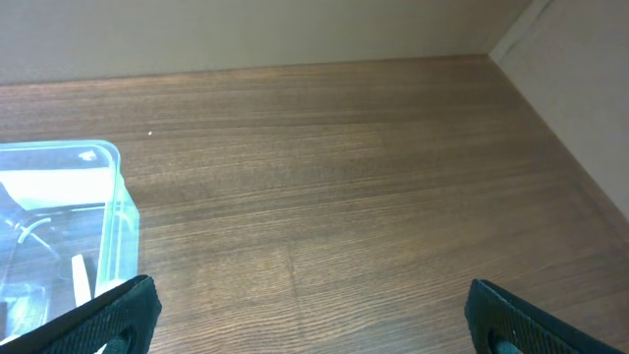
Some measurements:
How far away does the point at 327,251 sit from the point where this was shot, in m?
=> around 0.352 meters
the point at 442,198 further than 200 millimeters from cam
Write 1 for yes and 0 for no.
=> 1
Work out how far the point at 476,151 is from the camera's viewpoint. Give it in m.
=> around 0.474 meters
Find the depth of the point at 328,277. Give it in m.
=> around 0.336 meters
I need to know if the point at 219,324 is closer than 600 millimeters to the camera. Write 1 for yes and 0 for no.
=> 1
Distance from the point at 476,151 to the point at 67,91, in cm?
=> around 57.2 centimeters
